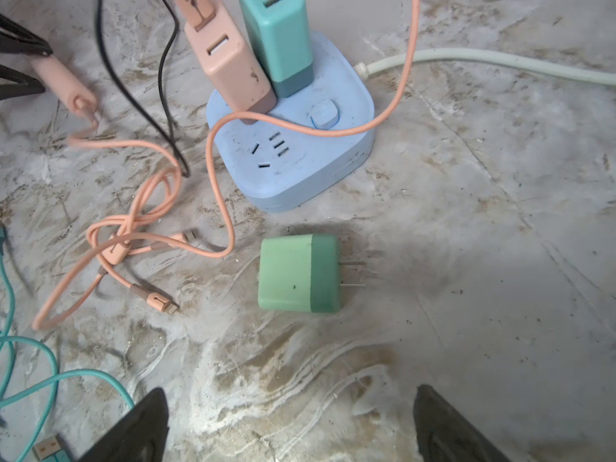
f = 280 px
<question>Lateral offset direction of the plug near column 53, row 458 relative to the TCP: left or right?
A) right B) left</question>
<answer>B) left</answer>
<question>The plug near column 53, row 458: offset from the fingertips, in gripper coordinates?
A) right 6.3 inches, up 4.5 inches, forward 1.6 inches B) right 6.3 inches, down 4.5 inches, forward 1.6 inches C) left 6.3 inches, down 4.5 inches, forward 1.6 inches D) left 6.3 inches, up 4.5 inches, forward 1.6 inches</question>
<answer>C) left 6.3 inches, down 4.5 inches, forward 1.6 inches</answer>
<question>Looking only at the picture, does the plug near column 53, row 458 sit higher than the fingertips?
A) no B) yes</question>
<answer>A) no</answer>
